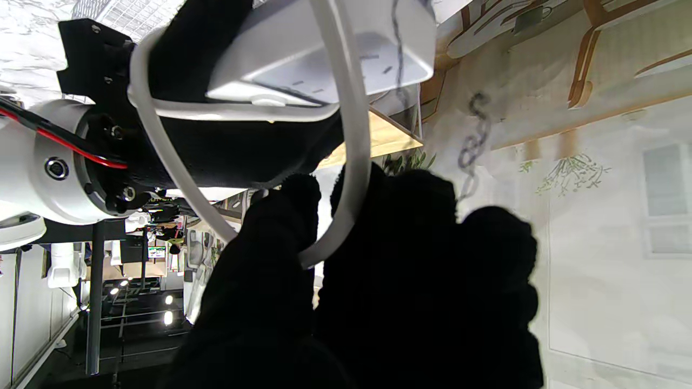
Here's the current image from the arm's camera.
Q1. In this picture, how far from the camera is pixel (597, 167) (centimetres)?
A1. Roughly 45.3 cm from the viewpoint.

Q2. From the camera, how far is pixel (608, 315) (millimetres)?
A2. Estimated at 401 mm.

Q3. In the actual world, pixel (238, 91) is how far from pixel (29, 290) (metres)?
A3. I get 5.744 m.

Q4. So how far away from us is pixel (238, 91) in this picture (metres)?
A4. Looks like 0.125 m.

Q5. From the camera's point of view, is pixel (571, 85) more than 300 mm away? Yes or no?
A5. Yes

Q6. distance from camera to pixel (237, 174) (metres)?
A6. Approximately 0.171 m.

